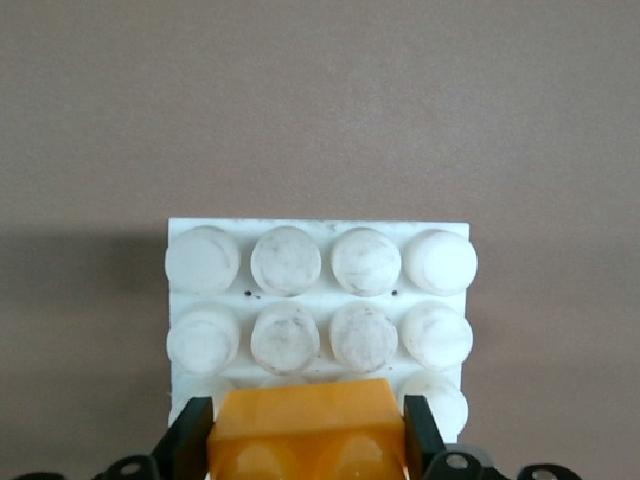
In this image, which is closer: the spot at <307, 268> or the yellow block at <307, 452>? The yellow block at <307, 452>.
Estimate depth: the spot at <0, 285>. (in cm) 19.2cm.
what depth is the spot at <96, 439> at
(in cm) 20.2cm.
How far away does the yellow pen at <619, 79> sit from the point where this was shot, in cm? No yellow pen in view.
